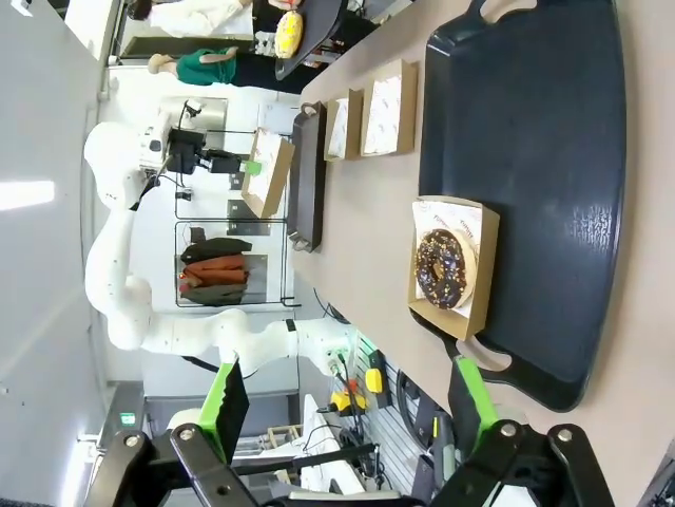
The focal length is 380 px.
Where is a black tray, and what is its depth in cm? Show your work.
Position in the image: (308, 166)
Edges: (305, 250), (309, 103)
Size in pixels = √((309 − 305)² + (250 − 103)²) = 147 px
Real size ≈ 40.6 cm
Distance from the camera = focal length × real size / size in pixels = 380 × 40.6 / 147 = 105.0 cm
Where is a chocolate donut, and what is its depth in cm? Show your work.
Position in the image: (444, 261)
Edges: (445, 230), (445, 308)
Size in pixels = 308 − 230 = 78 px
Real size ≈ 8.8 cm
Distance from the camera = focal length × real size / size in pixels = 380 × 8.8 / 78 = 42.9 cm
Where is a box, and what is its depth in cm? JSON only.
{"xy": [454, 322], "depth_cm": 41.3}
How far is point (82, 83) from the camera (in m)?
2.726
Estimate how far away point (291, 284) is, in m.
4.370
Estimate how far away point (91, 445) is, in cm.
298.0
